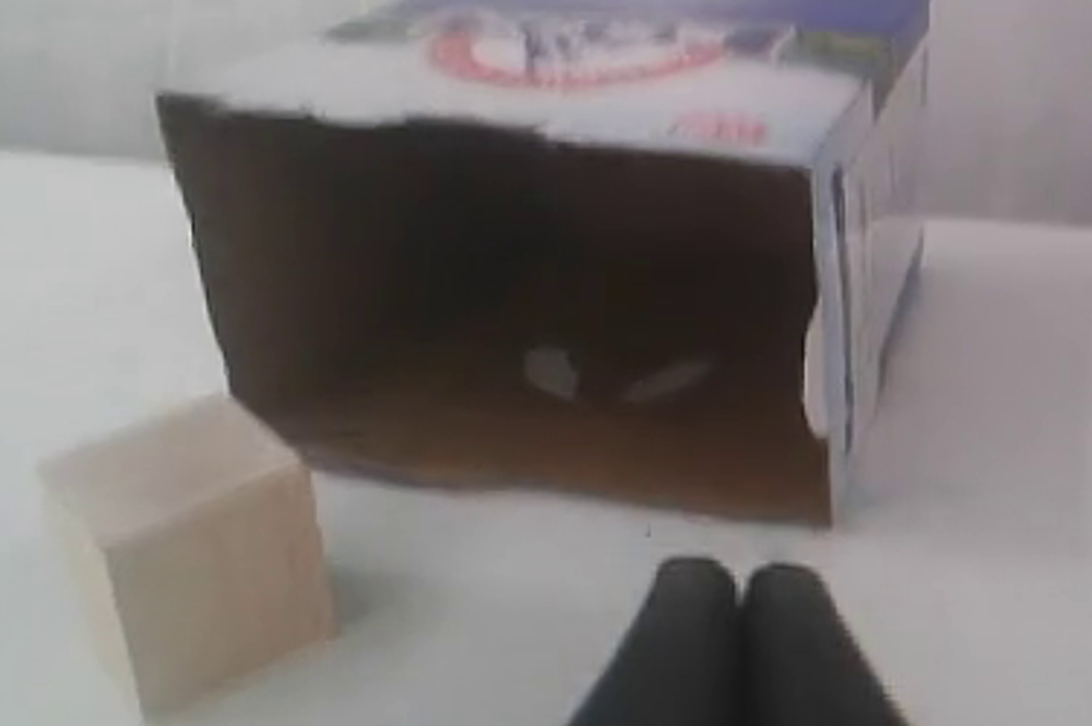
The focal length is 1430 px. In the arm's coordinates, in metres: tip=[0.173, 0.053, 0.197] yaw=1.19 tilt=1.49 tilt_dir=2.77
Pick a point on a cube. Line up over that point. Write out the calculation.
Cube: pixel (193, 547)
Going straight down, the gripper lands: below the image
Offset right in the image ≈ -0.168 m
Offset up in the image ≈ 0.250 m
Image right, in the arm's axes = (cos(yaw), sin(yaw)) = (cos(1.19), sin(1.19)) = (0.372, 0.928)
Image up, in the arm's axes = (-sin(yaw), cos(yaw)) = (-0.928, 0.372)
Move = offset right × image right + offset up × image up = -0.168 × (0.372, 0.928) + 0.250 × (-0.928, 0.372) = (-0.294, -0.063) m
Target = tip + move = (0.173, 0.053) + (-0.294, -0.063) = (-0.121, -0.010) m
Length of the move = √((-0.294)² + (-0.063)²) = 0.301 m
Lined up before the move (within 0.02 m)? 0.301 ≥ 0.02, so no
